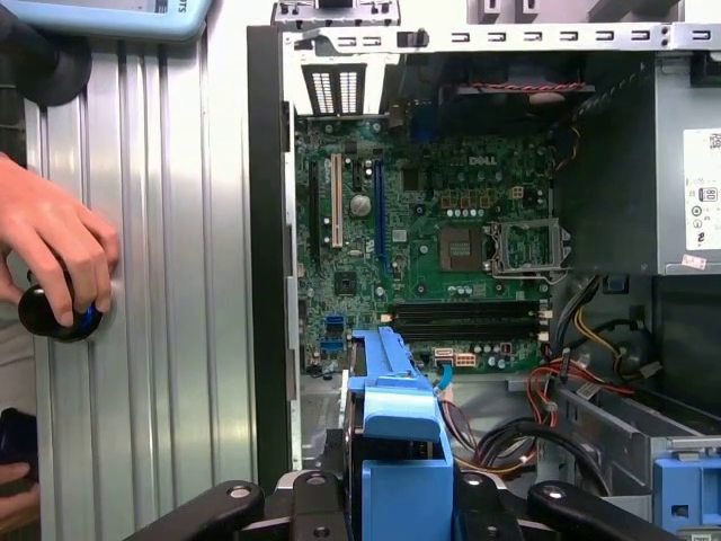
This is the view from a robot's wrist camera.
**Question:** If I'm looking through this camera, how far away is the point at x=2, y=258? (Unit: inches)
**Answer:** 15.3 in

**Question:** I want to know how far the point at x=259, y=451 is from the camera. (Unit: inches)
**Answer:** 10.6 in

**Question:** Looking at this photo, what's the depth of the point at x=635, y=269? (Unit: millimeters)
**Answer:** 308 mm

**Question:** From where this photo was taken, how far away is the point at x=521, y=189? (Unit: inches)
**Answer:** 16.4 in

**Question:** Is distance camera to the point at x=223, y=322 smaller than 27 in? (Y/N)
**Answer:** Y

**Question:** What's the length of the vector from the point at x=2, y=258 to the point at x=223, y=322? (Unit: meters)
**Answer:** 0.198 m

